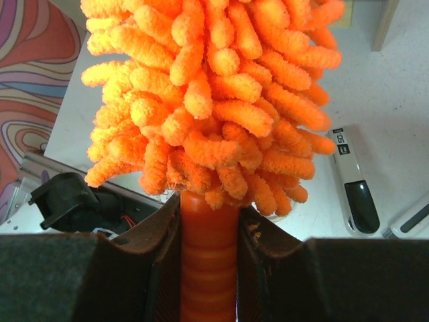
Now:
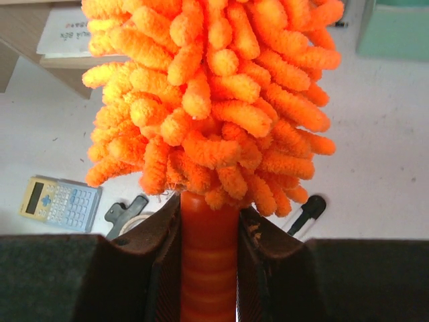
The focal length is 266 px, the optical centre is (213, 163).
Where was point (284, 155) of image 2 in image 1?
moved
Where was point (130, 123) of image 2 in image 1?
moved
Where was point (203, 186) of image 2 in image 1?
moved
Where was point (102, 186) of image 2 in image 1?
hidden
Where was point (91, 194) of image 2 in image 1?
hidden
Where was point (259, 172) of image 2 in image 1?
moved
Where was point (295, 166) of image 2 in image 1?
moved
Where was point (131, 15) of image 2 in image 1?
moved
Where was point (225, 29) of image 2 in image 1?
moved
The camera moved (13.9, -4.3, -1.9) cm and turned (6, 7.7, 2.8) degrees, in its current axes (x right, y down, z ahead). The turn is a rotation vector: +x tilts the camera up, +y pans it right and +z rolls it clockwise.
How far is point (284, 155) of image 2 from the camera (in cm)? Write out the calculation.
Match in image 1: it moved, so can't triangulate
Depth by eye ≈ 10.1 cm
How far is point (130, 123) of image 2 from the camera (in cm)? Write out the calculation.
Match in image 1: it moved, so can't triangulate
Depth by eye ≈ 9.1 cm
